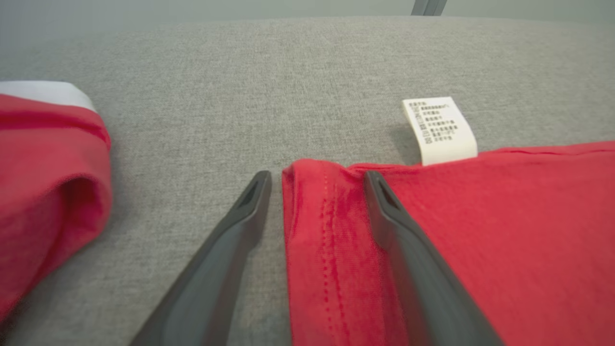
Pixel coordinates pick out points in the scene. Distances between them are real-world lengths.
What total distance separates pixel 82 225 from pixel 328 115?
114mm

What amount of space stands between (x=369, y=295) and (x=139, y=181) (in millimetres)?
105

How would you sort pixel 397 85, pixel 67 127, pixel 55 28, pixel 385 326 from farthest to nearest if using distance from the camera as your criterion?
pixel 55 28, pixel 397 85, pixel 67 127, pixel 385 326

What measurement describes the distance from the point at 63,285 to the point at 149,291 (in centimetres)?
3.3

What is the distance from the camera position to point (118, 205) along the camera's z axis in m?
0.096

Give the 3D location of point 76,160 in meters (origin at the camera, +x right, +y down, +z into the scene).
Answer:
(-0.073, -0.002, 0.070)

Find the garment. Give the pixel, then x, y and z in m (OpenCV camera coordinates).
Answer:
(505, 231), at (0.076, 0.025, 0.088)

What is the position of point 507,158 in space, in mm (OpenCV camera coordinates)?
(91, -4, 103)

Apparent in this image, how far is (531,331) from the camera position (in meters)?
0.068

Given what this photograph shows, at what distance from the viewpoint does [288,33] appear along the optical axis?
189 mm

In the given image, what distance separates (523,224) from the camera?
0.293ft

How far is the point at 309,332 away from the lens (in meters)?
0.068

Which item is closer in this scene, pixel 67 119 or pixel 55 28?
pixel 67 119

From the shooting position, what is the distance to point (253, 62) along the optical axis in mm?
159

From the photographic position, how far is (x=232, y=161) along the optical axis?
10.9 cm

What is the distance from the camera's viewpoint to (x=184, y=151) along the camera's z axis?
0.112 metres

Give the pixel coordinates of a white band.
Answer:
[55, 93]

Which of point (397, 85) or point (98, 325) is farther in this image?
point (397, 85)

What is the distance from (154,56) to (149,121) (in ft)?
0.243
